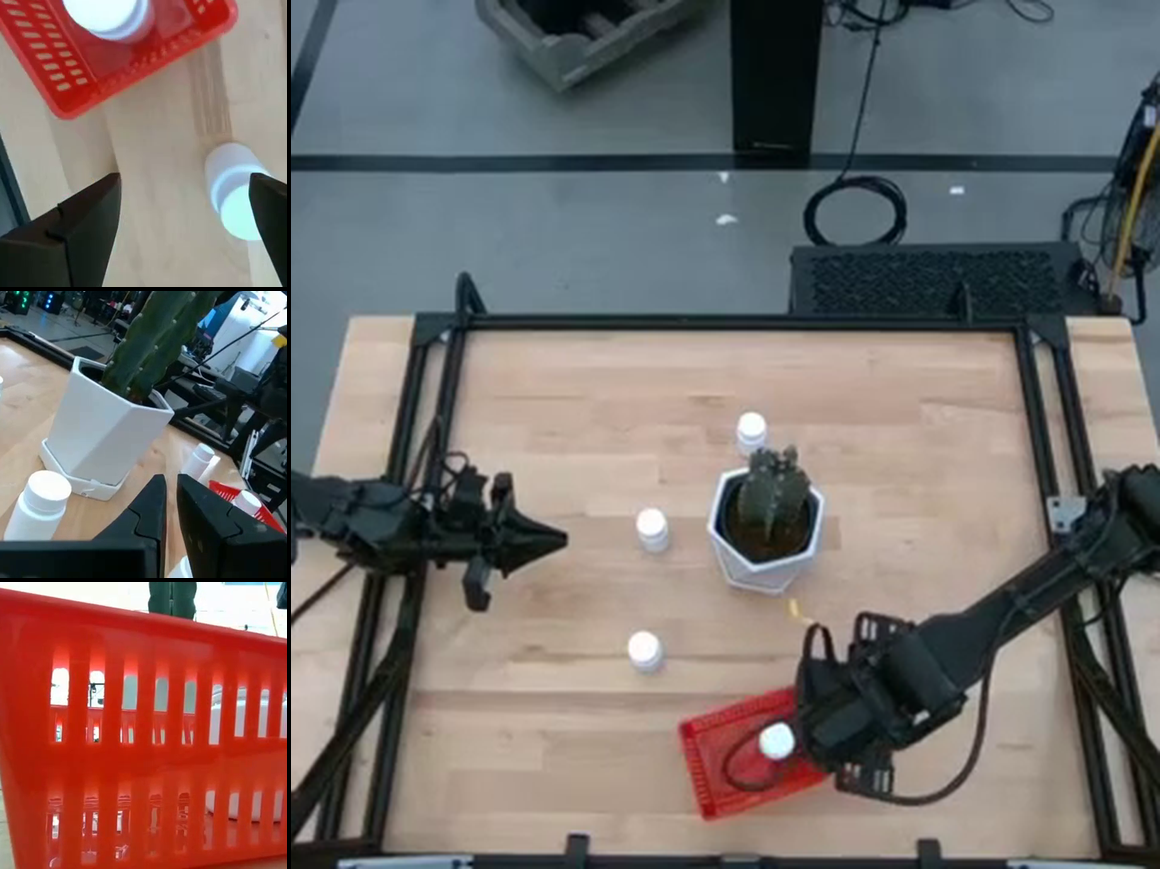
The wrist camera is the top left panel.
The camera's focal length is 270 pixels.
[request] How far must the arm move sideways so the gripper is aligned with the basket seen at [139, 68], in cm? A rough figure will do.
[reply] left: 2 centimeters
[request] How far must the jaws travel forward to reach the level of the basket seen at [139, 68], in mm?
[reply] approximately 61 millimeters
